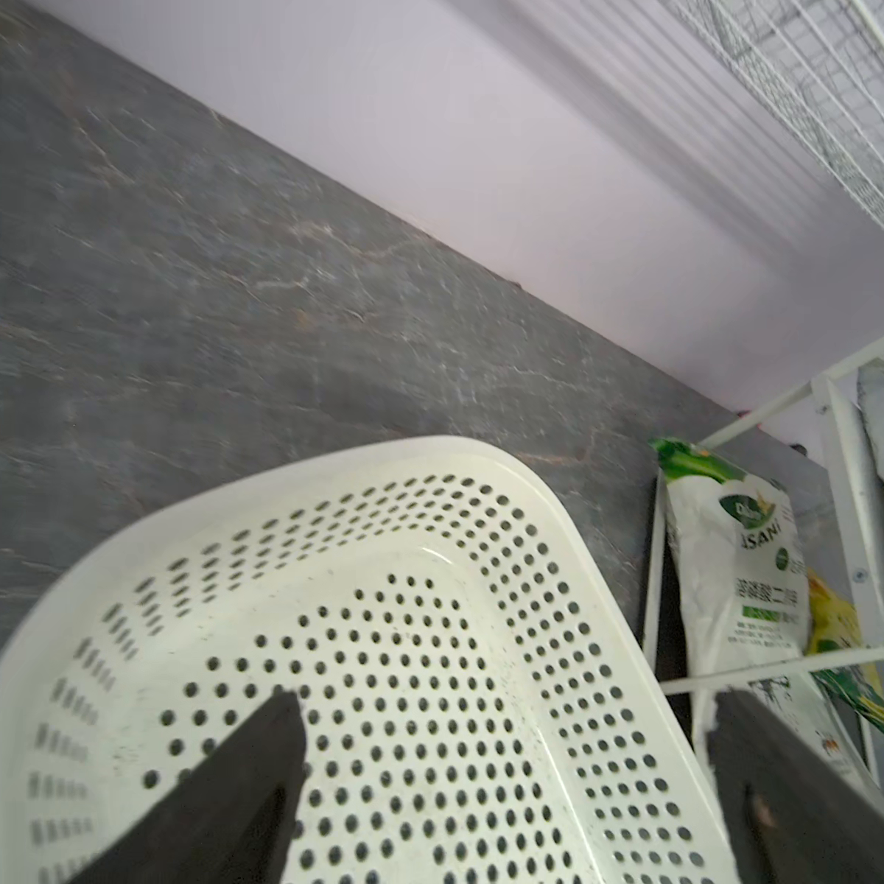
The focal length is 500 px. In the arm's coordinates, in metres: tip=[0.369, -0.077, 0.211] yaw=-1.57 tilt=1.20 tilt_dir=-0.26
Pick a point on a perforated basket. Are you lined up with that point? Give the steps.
Perforated basket: at (403, 451)
Spot straight below the gripper: (273, 787)
Gap right in the picture ≈ 0.007 m
Gap up in the picture ≈ 0.121 m
Picture right, in the arm's axes = (cos(yaw), sin(yaw)) = (cos(-1.57), sin(-1.57)) = (0.001, -1.000)
Picture up, in the arm's axes = (-sin(yaw), cos(yaw)) = (1.000, 0.001)
Move = gap right × picture right + gap up × picture up = 0.007 × (0.001, -1.000) + 0.121 × (1.000, 0.001) = (0.121, -0.007) m
Target = tip + move = (0.369, -0.077) + (0.121, -0.007) = (0.490, -0.084) m
Length of the move = √(0.121² + (-0.007)²) = 0.121 m
Lined up (within 0.02 m)? 0.121 ≥ 0.02, so no
